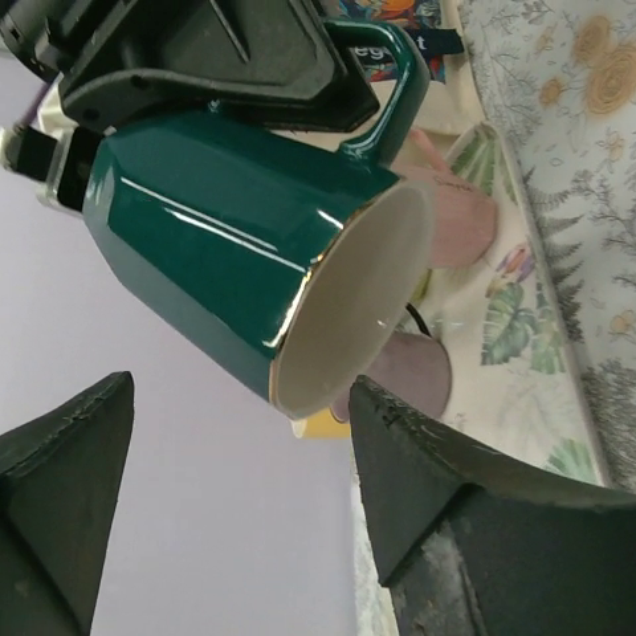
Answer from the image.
Q1. Relative to the gripper, how far over to the left or right is the dark green mug (cm)?
A1. 1.0 cm right

Q2. how far in front of the tool tip is the dark green mug, along the approach
Answer in cm.
A2. 1.8 cm

